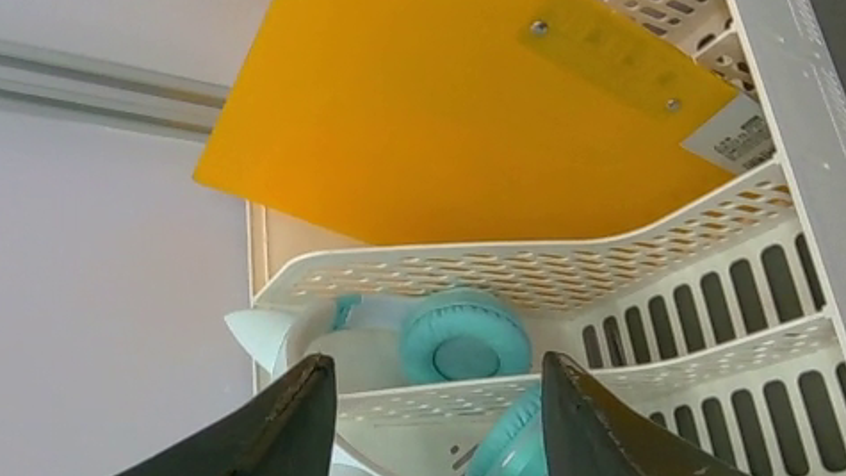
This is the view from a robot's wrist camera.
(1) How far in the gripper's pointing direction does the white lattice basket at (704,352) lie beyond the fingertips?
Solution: 130 millimeters
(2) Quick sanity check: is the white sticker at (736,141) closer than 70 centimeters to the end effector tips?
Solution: yes
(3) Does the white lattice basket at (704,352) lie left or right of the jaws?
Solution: right
